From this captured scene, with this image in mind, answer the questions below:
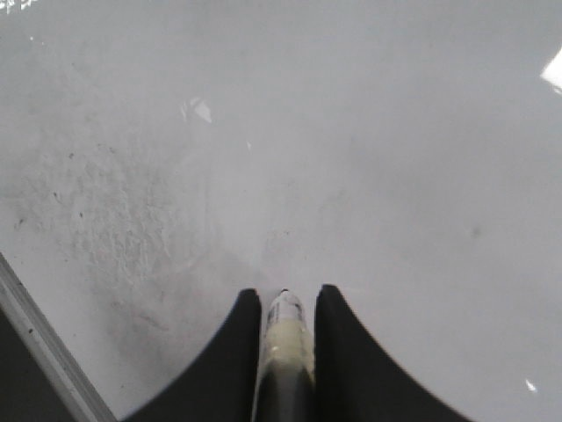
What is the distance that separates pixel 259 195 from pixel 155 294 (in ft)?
0.270

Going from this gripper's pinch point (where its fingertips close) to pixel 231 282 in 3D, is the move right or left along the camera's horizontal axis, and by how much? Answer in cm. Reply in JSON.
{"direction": "left", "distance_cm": 2.9}

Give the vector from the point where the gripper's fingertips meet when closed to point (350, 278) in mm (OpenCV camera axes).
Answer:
(31, 5, 87)

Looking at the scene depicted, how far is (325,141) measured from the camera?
0.706 ft

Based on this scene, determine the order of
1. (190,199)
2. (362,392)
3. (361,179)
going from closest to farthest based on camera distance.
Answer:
(362,392), (361,179), (190,199)

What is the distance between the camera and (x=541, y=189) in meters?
0.180

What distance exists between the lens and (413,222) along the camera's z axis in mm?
197

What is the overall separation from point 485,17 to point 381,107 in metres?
0.059

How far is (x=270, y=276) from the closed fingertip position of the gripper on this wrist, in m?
0.102

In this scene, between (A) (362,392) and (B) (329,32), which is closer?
(A) (362,392)

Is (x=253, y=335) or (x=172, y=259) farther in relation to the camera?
(x=172, y=259)

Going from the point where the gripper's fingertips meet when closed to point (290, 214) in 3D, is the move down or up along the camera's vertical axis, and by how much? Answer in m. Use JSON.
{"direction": "up", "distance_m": 0.025}

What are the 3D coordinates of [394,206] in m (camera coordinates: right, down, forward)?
(0.051, 0.002, 0.200)

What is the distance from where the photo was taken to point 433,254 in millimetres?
192

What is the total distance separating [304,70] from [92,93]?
14.0cm

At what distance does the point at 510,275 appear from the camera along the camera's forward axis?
0.594 ft

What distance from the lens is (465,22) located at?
197 millimetres

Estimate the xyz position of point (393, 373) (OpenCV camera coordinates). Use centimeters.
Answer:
(1.9, 2.9, 7.4)

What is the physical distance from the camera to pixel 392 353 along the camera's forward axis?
0.638 feet

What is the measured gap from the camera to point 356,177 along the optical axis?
0.208 metres

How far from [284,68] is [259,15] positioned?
0.035 m

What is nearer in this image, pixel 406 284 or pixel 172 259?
pixel 406 284

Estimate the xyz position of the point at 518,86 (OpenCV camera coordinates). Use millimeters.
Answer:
(101, -49, 187)

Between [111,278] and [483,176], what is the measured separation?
0.206m

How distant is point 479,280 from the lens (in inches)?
7.28

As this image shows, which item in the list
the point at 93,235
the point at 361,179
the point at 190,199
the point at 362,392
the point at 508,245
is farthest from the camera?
the point at 93,235

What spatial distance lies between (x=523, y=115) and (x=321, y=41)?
0.101 meters
